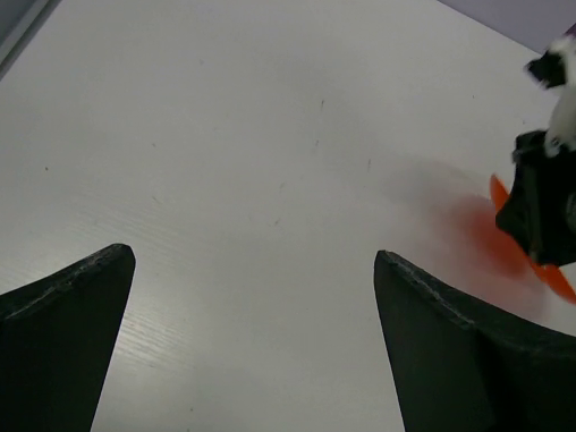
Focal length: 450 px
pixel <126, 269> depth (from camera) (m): 0.148
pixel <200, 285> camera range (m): 0.387
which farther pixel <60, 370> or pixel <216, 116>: pixel <216, 116>
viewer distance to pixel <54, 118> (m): 0.395
